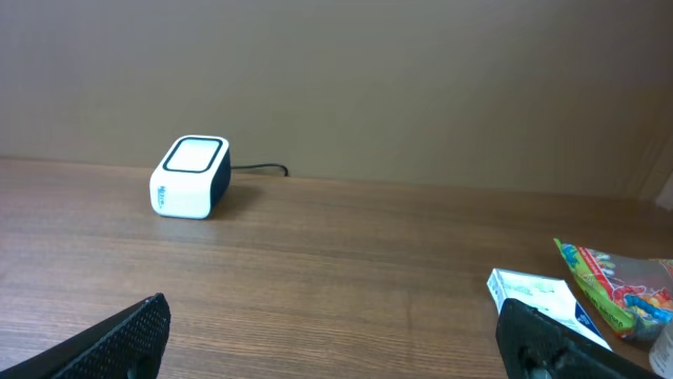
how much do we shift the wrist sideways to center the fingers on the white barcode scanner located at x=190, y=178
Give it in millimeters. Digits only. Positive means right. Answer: -202
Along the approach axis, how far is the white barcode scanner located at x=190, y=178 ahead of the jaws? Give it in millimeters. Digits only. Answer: 366
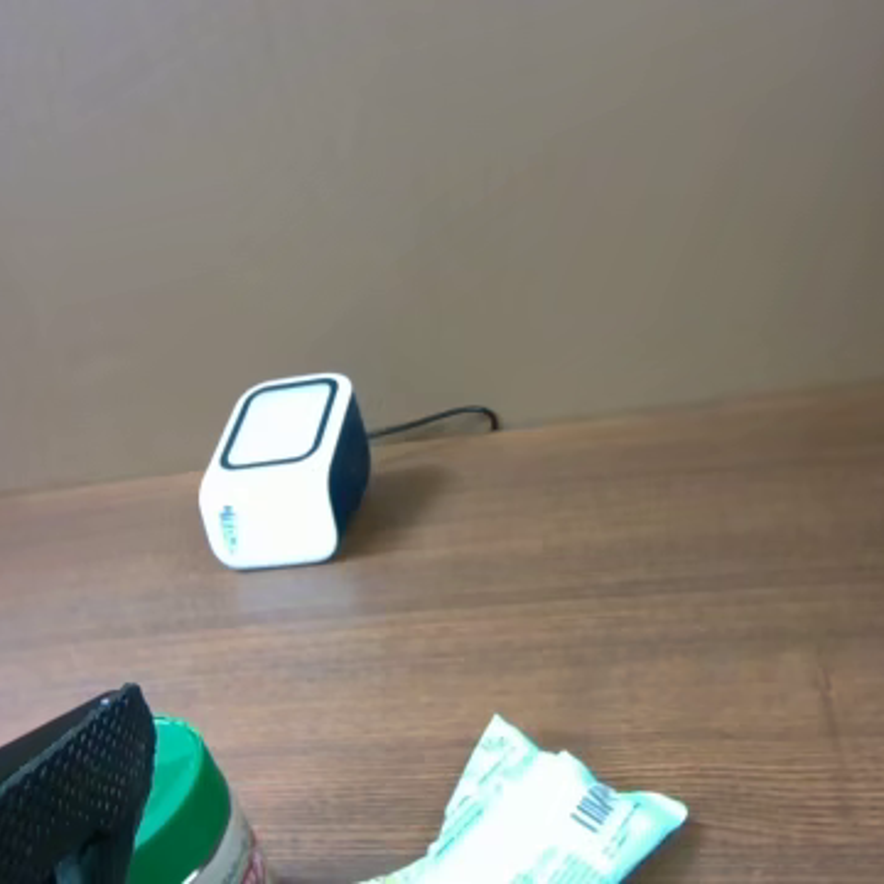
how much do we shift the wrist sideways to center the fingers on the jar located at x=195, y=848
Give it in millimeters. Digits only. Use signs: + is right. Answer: -100
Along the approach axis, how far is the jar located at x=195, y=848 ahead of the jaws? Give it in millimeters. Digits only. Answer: 88
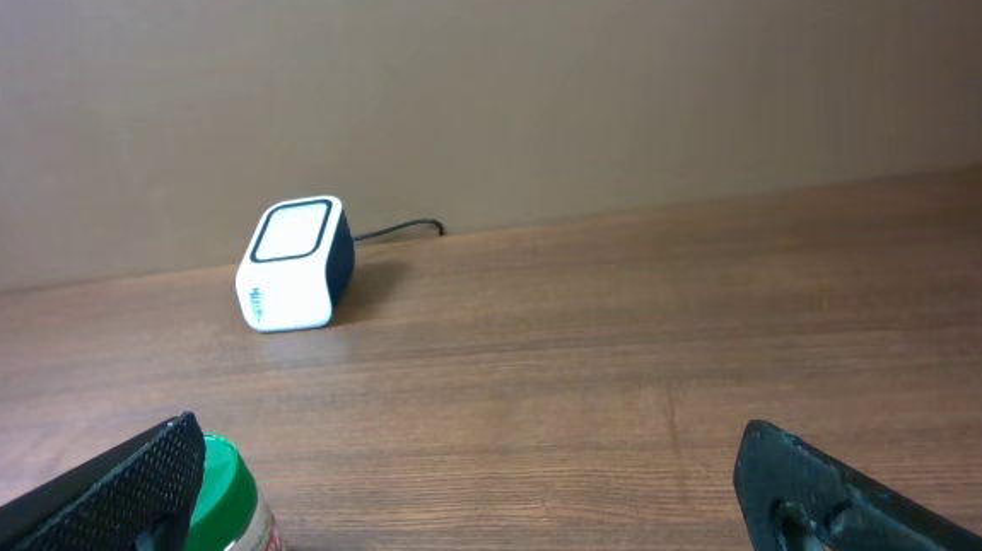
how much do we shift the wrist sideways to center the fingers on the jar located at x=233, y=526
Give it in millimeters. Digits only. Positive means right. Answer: -99
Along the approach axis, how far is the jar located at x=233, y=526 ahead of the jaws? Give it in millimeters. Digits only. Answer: 87
